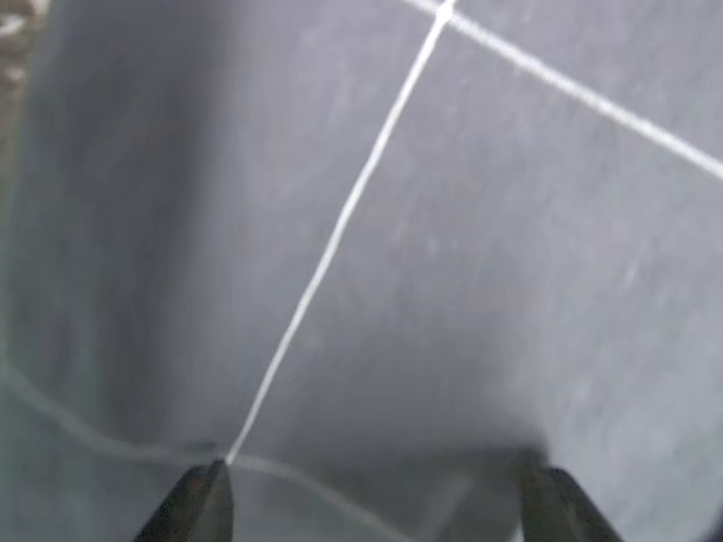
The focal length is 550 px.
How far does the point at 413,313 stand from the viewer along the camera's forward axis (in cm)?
10.0

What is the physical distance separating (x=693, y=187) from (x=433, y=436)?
0.06 m

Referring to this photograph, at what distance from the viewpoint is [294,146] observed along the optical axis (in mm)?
90

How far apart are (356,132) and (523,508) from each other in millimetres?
68

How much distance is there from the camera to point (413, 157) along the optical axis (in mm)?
87

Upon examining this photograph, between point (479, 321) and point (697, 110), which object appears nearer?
point (697, 110)

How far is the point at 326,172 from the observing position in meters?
0.09

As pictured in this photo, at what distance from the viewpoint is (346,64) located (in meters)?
0.08

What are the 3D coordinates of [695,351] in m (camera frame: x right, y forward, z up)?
(0.056, 0.093, -0.012)

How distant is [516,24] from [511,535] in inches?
3.49

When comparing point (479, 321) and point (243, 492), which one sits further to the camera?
point (243, 492)

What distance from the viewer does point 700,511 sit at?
106 mm

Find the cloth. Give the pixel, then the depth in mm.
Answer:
(548, 128), 80 mm

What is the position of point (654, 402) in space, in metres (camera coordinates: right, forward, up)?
(0.051, 0.098, -0.021)

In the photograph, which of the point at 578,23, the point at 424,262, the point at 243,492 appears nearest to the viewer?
the point at 578,23

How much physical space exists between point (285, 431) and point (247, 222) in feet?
0.14

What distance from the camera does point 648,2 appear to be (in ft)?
0.23

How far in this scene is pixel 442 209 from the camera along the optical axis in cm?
9.0
